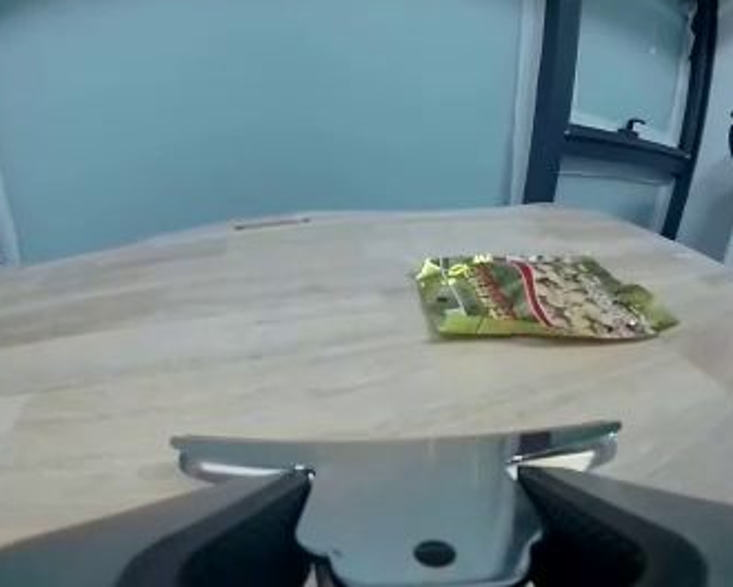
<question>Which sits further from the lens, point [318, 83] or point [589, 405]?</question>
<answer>Point [318, 83] is farther.</answer>
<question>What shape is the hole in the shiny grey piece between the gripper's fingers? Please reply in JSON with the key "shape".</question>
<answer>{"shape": "oval"}</answer>
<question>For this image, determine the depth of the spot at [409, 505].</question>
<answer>About 0.087 m from the camera.</answer>
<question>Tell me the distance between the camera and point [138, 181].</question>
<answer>Looks like 0.738 m.</answer>
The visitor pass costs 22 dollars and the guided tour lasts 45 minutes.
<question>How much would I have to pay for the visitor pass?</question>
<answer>The visitor pass costs 22 dollars.</answer>
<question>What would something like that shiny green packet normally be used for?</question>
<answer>Holding packaged food</answer>
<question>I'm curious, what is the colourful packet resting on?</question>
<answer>The packet is resting on the light wooden tabletop.</answer>
